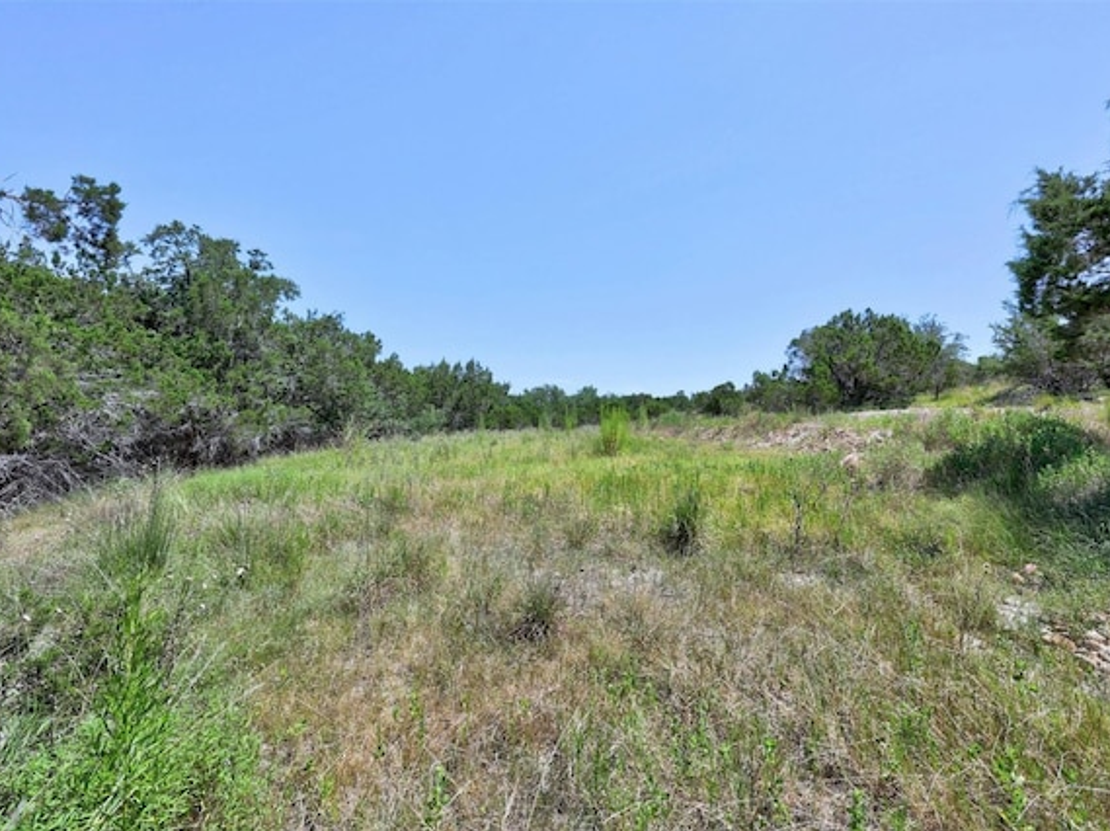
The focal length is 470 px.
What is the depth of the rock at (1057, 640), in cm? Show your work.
Opposite edges: (1041, 635), (1077, 648)
Actual size ≈ 17.4 cm
Size in pixels = sqrt((1077 - 1041)^2 + (648 - 635)^2) = 38 px
Distance = focal length * actual size / size in pixels = 470 * 17.4 / 38 = 215.2 cm
